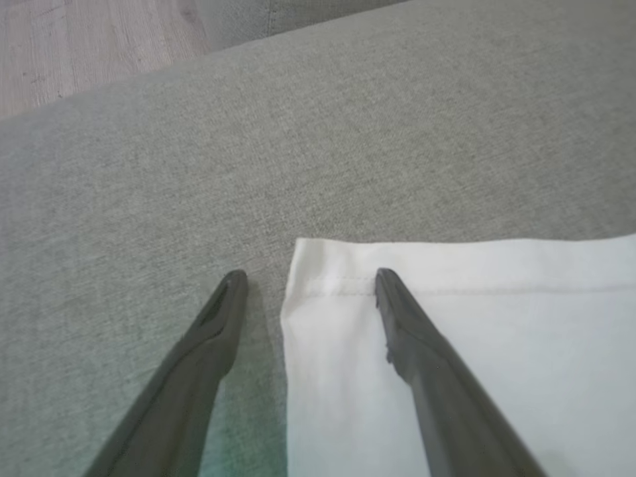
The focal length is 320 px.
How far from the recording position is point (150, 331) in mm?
97

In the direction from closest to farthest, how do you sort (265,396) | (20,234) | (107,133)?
(265,396) < (20,234) < (107,133)

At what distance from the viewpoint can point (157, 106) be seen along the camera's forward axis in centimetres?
13.6

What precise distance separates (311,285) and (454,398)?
5.3cm

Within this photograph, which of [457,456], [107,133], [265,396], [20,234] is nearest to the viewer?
[457,456]

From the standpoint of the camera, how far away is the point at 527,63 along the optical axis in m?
0.138

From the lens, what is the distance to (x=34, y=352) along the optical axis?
0.095 m

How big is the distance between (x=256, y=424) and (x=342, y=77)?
0.133 m

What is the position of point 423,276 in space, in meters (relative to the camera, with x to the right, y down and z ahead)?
(0.033, 0.012, 0.102)

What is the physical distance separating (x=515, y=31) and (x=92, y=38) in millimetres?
796

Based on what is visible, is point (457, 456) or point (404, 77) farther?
point (404, 77)

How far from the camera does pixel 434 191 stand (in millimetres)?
113

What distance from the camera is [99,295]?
0.101 m

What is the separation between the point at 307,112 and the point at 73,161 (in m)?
0.095

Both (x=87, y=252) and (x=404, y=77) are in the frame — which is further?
(x=404, y=77)

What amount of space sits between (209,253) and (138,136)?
2.47 inches

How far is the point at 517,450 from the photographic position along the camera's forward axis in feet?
0.170

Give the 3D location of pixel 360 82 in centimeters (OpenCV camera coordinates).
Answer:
(1.8, -6.5, 13.6)

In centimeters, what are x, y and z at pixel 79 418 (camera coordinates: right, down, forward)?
(-7.0, 5.3, 8.8)

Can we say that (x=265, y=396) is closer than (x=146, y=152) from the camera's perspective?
Yes

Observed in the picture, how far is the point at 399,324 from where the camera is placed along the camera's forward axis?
8.1cm

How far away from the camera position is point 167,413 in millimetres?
59

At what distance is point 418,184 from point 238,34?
0.271 meters
